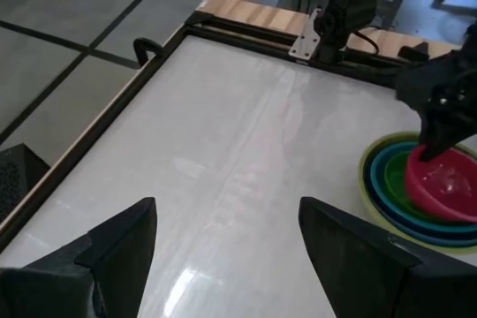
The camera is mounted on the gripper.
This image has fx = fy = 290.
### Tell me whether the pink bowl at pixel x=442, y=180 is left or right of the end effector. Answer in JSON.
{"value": "right"}

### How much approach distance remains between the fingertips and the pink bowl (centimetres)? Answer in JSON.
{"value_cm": 25.5}

